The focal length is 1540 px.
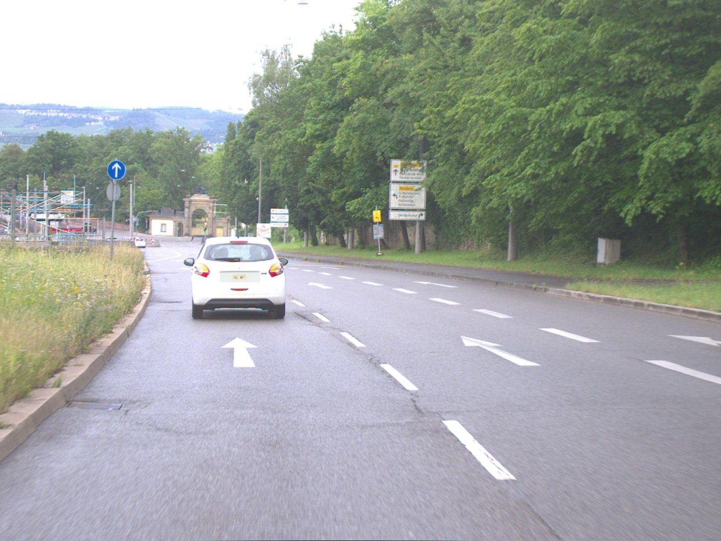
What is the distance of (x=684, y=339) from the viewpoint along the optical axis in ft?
75.5

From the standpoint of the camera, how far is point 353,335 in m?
24.0

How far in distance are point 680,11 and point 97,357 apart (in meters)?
29.7

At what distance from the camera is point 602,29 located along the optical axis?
4863cm

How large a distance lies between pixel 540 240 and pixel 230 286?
37.8m

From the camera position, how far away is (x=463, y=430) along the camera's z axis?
12476 millimetres

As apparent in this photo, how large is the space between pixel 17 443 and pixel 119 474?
92cm

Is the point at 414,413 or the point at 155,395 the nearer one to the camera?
the point at 414,413

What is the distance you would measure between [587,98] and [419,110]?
36.8 metres

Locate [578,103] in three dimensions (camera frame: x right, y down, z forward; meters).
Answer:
(5.90, -4.49, 41.88)

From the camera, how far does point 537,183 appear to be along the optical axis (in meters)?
42.8

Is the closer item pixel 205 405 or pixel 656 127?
pixel 205 405

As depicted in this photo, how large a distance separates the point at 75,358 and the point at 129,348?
3678 mm

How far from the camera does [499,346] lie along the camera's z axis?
2120 cm

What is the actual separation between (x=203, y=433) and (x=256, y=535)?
13.5 feet

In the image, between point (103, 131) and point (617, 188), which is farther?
point (103, 131)

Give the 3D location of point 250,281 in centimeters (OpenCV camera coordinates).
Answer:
(-187, 19, 2634)

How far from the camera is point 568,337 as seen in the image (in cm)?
2327

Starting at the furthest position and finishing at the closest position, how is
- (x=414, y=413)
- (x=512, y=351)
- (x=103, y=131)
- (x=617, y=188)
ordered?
(x=103, y=131)
(x=617, y=188)
(x=512, y=351)
(x=414, y=413)

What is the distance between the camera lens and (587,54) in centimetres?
4371

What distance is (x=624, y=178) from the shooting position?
42613mm

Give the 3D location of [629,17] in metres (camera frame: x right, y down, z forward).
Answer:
(7.39, -6.90, 42.63)

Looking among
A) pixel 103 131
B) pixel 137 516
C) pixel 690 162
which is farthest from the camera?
pixel 103 131
